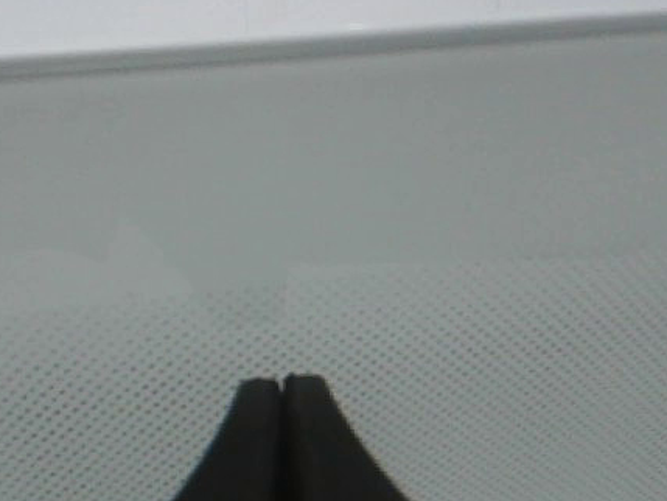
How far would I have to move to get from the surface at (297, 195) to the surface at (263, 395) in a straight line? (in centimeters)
Looks like 6.5 cm.
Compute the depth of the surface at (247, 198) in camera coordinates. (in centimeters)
That's 16.3 cm.
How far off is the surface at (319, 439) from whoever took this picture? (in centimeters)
9.6 cm from the camera.
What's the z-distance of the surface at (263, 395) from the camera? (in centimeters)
11.0 cm, roughly.
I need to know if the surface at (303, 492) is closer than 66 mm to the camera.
no
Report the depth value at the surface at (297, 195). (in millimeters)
It's 166 mm away.
